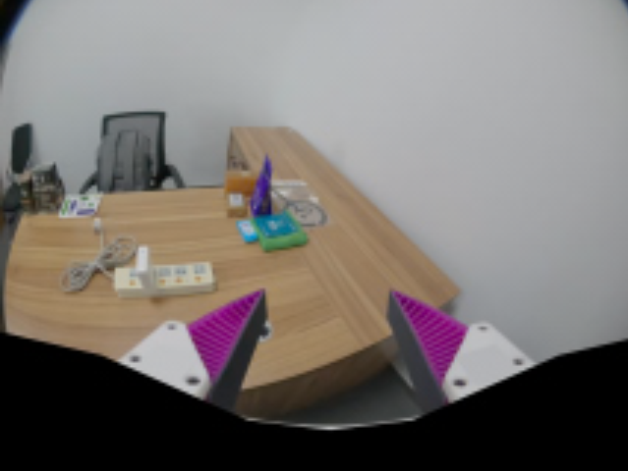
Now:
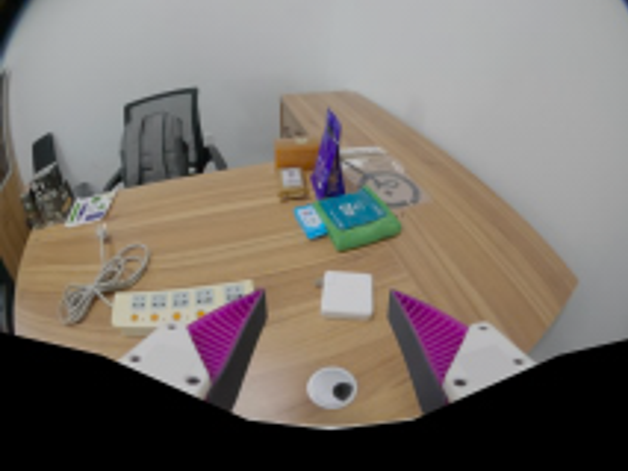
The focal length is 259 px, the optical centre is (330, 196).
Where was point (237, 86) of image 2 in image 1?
[195, 112]
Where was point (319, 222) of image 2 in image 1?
[253, 231]
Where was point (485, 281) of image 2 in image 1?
[365, 279]
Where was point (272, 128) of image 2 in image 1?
[217, 153]
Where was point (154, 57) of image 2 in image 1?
[130, 72]
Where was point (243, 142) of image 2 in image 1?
[193, 162]
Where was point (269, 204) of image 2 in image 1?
[220, 217]
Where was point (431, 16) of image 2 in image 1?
[363, 76]
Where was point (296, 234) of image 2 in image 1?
[237, 238]
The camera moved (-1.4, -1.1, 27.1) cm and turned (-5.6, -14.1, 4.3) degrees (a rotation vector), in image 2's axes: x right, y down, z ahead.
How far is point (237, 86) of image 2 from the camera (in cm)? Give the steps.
Same point in image 1: (195, 112)
Lens distortion: too large to triangulate
Depth ~ 150.5 cm
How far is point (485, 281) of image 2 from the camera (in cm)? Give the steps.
Same point in image 1: (365, 279)
Lens distortion: too large to triangulate
Depth ~ 42.6 cm
